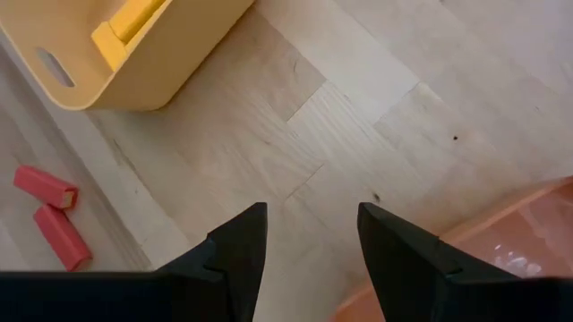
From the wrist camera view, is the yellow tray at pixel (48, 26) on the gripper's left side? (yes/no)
Yes.

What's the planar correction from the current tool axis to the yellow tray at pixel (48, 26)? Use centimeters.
Left: 21.8 cm; up: 7.9 cm.

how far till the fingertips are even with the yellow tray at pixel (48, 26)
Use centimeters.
Around 17.7 cm.

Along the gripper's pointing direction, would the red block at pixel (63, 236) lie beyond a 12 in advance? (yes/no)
No.

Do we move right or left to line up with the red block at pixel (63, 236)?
Left.

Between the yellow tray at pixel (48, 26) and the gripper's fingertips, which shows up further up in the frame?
The yellow tray at pixel (48, 26).

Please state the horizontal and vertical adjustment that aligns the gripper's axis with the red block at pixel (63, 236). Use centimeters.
Left: 23.9 cm; down: 11.7 cm.

